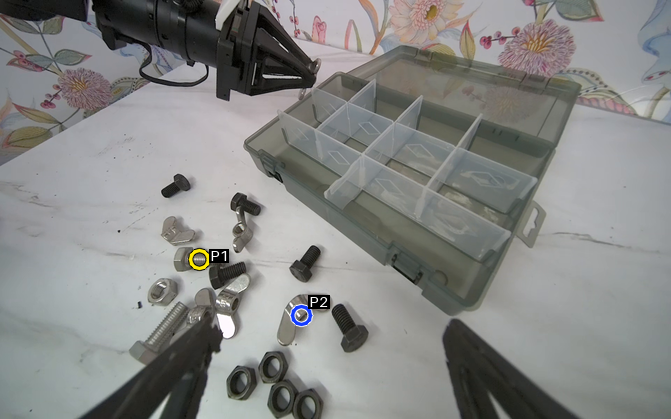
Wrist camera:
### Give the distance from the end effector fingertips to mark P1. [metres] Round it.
About 0.21 m

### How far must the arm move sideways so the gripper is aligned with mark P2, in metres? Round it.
0.02 m to the left

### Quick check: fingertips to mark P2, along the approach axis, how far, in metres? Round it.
About 0.08 m

